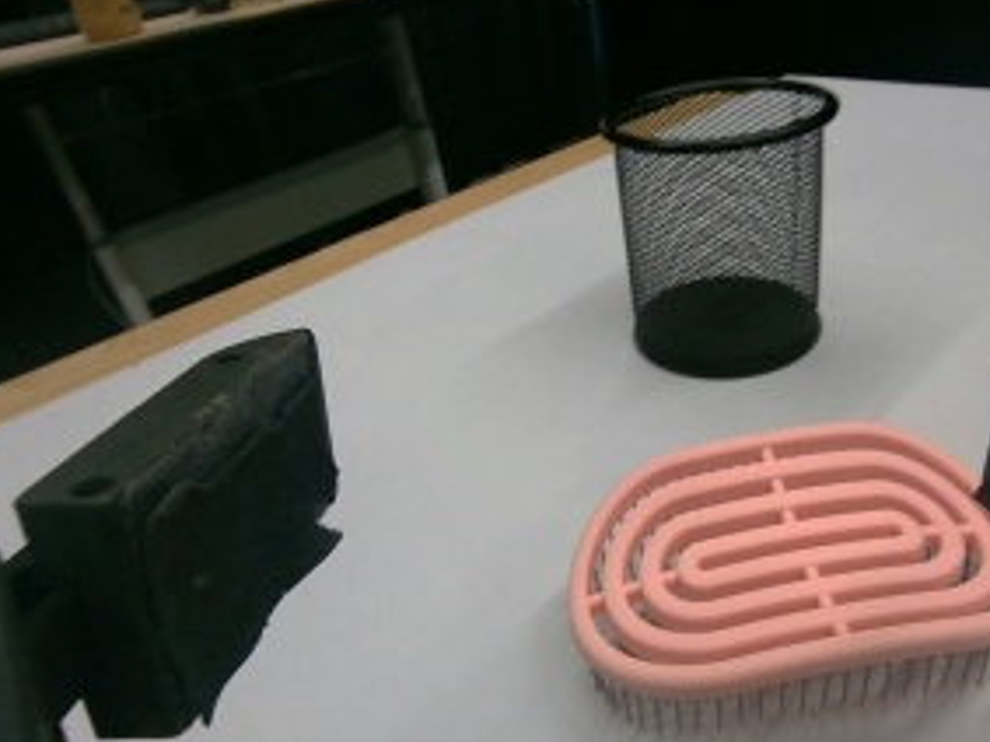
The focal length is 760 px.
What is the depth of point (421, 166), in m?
1.897
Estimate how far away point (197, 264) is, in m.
1.617
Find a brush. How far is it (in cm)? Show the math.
Pixel: (802, 579)
Opposite edges: (778, 431), (824, 707)
Size in the image = √((824 − 778)² + (707 − 431)²) = 280 px
Real size ≈ 7.1 cm
Depth = focal length × real size / size in the image = 760 × 7.1 / 280 = 19.3 cm
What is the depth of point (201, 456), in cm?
7.4
